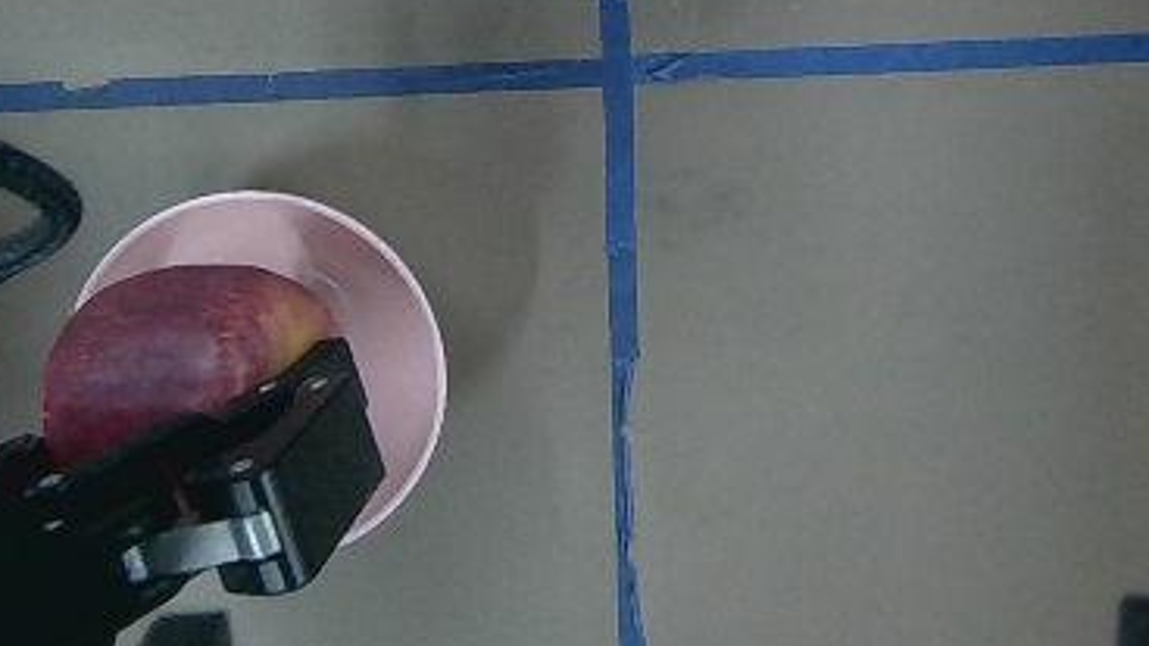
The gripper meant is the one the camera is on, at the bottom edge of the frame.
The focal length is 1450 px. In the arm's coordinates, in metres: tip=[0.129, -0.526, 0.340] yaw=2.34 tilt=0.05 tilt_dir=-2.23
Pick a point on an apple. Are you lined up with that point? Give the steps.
Apple: at (167, 344)
Spot straight below the gripper: (611, 234)
Offset right in the picture ~ -0.114 m
Offset up in the picture ~ -0.007 m
Picture right, in the arm's axes = (cos(yaw), sin(yaw)) = (cos(2.34), sin(2.34)) = (-0.696, 0.718)
Picture up, in the arm's axes = (-sin(yaw), cos(yaw)) = (-0.718, -0.696)
Move = offset right * picture right + offset up * picture up = -0.114 * (-0.696, 0.718) + (-0.007) * (-0.718, -0.696) = (0.084, -0.077) m
Goal = tip + move = (0.129, -0.526) + (0.084, -0.077) = (0.213, -0.603) m
Length of the move = sqrt(0.084**2 + (-0.077)**2) = 0.114 m
Lined up (within 0.02 m)? 0.114 >= 0.02, so no
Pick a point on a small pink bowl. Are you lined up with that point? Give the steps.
Small pink bowl: at (298, 238)
Spot straight below the gripper: (611, 234)
Offset right in the picture ~ -0.101 m
Offset up in the picture ~ 0.005 m
Picture right, in the arm's axes = (cos(yaw), sin(yaw)) = (cos(2.34), sin(2.34)) = (-0.696, 0.718)
Picture up, in the arm's axes = (-sin(yaw), cos(yaw)) = (-0.718, -0.696)
Move = offset right * picture right + offset up * picture up = -0.101 * (-0.696, 0.718) + 0.005 * (-0.718, -0.696) = (0.067, -0.076) m
Goal = tip + move = (0.129, -0.526) + (0.067, -0.076) = (0.196, -0.602) m
Length of the move = sqrt(0.067**2 + (-0.076)**2) = 0.101 m
Lined up (within 0.02 m)? 0.101 >= 0.02, so no
